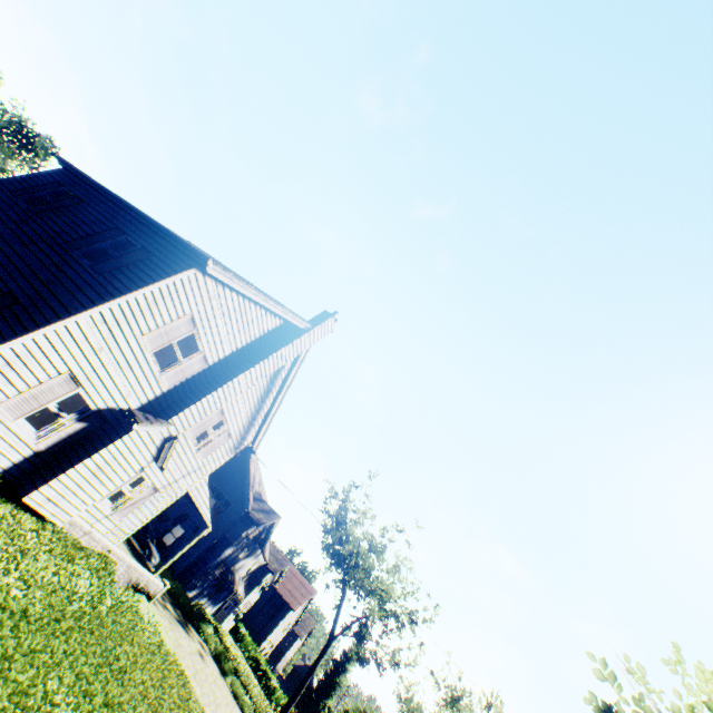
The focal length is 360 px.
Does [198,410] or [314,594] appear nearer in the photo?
[198,410]

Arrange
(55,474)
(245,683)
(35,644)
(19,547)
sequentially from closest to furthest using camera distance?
(35,644)
(19,547)
(55,474)
(245,683)

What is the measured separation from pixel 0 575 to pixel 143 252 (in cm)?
885

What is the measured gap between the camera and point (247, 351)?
1438 cm

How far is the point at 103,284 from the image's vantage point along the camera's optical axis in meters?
9.78

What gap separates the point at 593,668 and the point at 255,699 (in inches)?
1560

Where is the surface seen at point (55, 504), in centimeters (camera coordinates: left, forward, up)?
(886, 1048, -434)

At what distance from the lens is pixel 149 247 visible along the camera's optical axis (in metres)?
11.2

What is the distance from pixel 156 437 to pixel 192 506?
10381 millimetres

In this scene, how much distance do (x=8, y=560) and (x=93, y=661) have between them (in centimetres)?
342

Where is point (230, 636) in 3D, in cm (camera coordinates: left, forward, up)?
(1404, 3959, -3112)

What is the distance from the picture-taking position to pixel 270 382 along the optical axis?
1672 cm

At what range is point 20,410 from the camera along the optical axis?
8.95 meters

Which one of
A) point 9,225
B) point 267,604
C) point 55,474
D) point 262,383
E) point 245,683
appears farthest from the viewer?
point 267,604

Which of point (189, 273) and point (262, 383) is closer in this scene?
point (189, 273)

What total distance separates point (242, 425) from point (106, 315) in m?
8.64

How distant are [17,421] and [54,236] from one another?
5931 millimetres

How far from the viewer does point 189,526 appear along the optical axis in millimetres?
28812

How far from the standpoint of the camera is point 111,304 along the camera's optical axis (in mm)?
9328

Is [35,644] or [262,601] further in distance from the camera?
[262,601]

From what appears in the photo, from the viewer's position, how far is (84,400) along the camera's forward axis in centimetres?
1044

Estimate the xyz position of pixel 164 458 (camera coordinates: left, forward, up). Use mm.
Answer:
(6940, 12875, -3681)

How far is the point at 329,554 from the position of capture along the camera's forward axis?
35.5m
